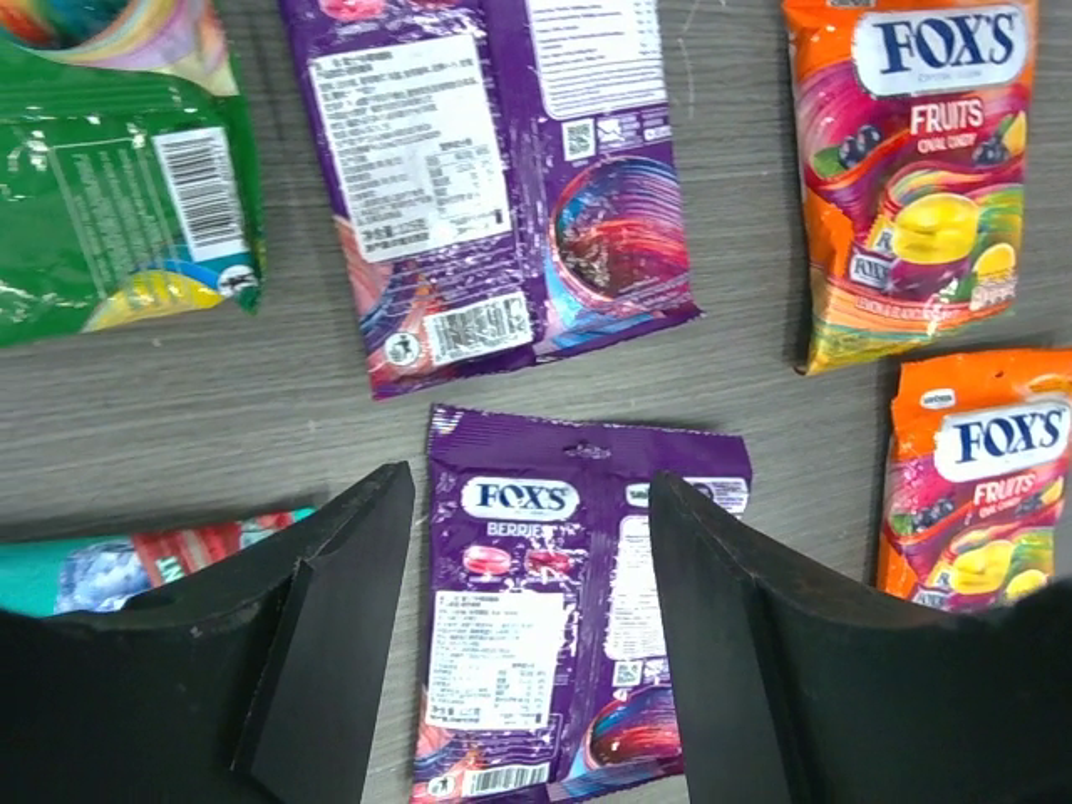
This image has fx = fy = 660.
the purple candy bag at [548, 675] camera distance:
26.4cm
